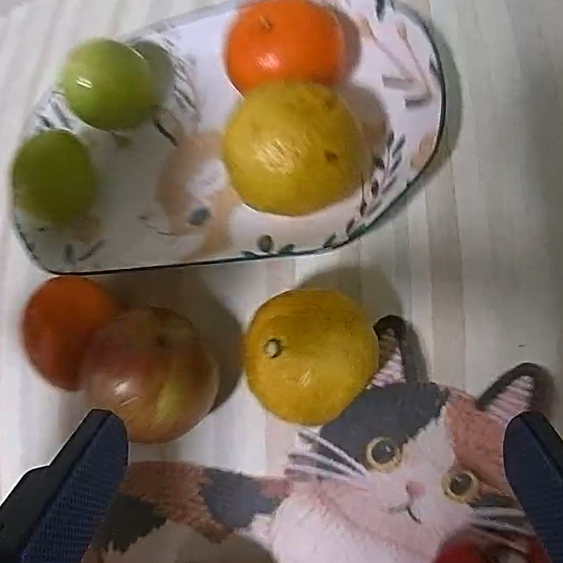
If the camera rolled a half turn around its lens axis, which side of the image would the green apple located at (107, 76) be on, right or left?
right
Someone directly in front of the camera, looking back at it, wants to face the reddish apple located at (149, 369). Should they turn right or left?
right
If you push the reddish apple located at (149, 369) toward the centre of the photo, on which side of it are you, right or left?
left
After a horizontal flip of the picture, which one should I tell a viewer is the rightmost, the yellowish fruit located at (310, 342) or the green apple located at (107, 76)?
the green apple
